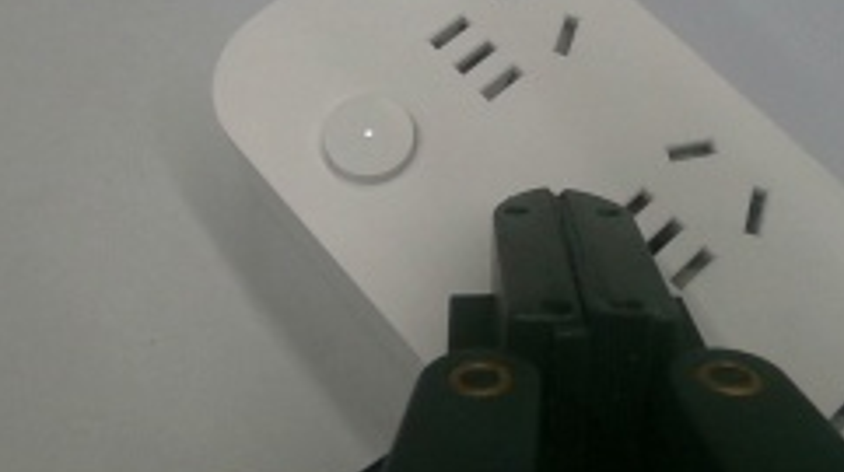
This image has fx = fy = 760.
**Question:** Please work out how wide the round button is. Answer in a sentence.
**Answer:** To grasp the round button, the gripper must open about 1.4 centimeters.

